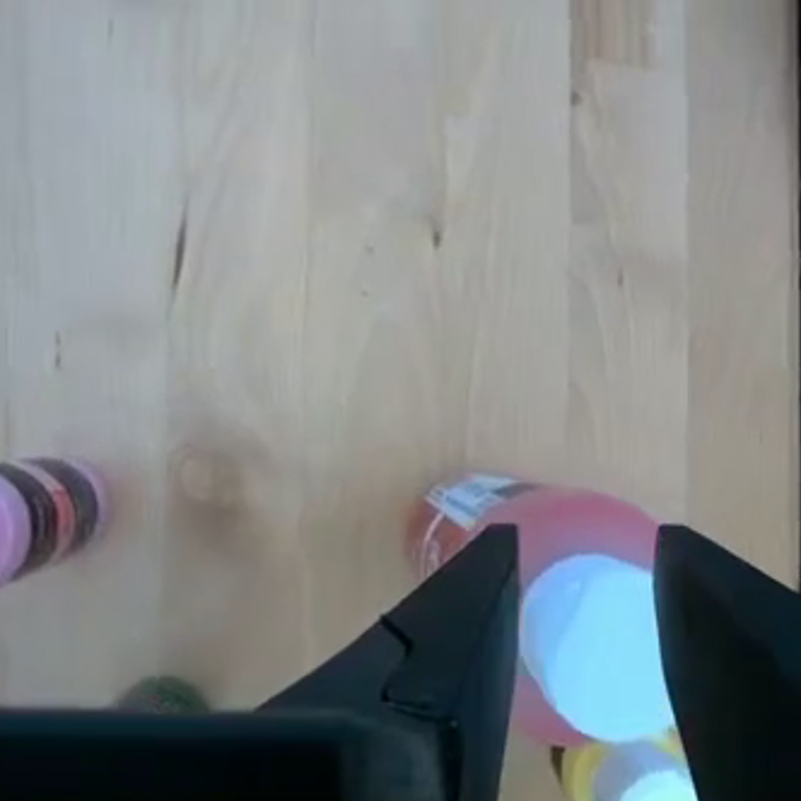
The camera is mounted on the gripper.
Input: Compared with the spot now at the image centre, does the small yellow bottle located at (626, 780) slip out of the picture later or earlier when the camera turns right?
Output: later
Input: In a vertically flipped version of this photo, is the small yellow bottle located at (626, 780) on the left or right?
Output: right
